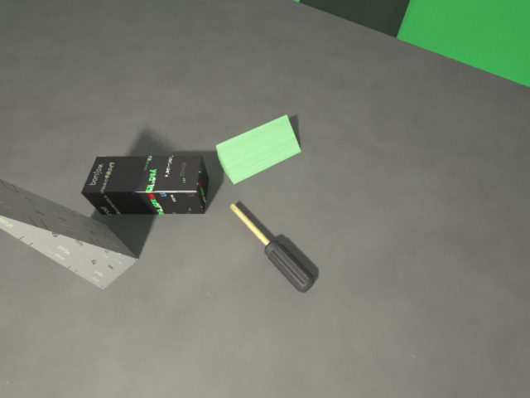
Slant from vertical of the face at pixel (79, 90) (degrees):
90
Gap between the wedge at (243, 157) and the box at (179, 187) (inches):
1.0
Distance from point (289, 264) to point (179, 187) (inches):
5.8
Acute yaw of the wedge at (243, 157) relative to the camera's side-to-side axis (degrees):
32
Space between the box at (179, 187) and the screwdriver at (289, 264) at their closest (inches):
1.3
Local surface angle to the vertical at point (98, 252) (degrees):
0
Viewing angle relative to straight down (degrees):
34
